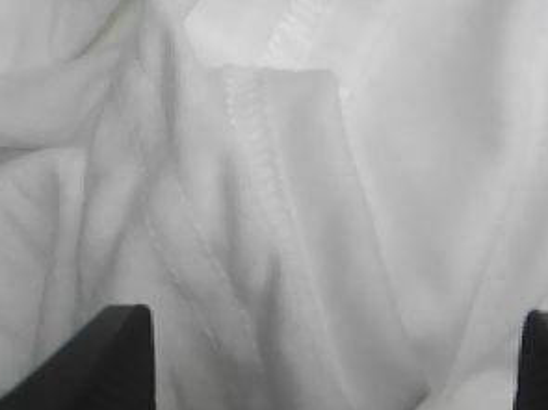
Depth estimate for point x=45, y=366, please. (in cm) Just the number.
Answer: 10.3
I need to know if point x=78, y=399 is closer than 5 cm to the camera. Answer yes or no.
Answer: No.
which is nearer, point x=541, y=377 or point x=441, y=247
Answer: point x=541, y=377
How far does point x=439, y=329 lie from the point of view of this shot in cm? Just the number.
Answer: 15.2
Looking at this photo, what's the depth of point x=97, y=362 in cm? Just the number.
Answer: 10.3
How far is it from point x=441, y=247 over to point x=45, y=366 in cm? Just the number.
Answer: 7.3
